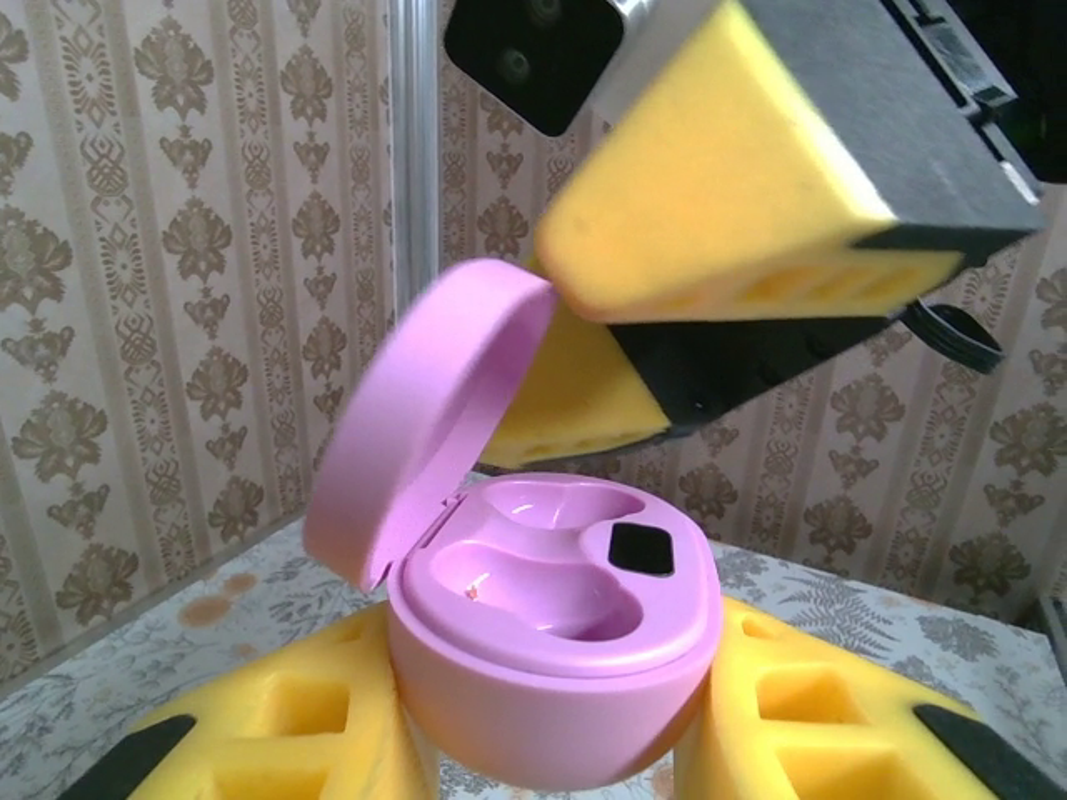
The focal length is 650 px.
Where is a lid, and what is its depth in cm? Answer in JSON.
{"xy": [425, 417], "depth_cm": 6.1}
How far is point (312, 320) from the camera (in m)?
0.711
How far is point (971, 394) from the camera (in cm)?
59.8
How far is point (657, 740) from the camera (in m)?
0.067
